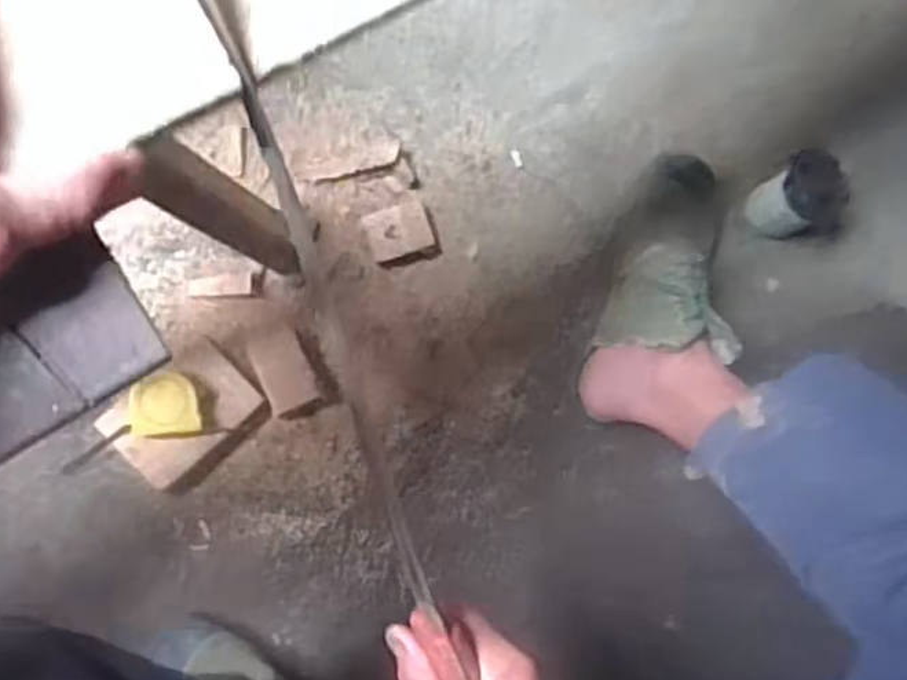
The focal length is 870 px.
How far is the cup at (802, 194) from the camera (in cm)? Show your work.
Opposite edges: (745, 198), (849, 198)
Real size ≈ 9.6 cm
Size in pixels = 849 - 745 = 104 px
Depth = focal length · real size / size in pixels = 870 · 9.6 / 104 = 80.3 cm
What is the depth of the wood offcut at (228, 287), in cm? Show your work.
Opposite edges: (185, 289), (260, 285)
Real size ≈ 6.7 cm
Size in pixels = √((260 - 185)² + (289 - 285)²) = 75 px
Depth = focal length · real size / size in pixels = 870 · 6.7 / 75 = 77.7 cm
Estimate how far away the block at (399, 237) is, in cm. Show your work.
Opposite edges: (368, 249), (433, 222)
Real size ≈ 6.3 cm
Size in pixels = √((433 - 368)² + (249 - 222)²) = 70 px
Depth = focal length · real size / size in pixels = 870 · 6.3 / 70 = 78.3 cm
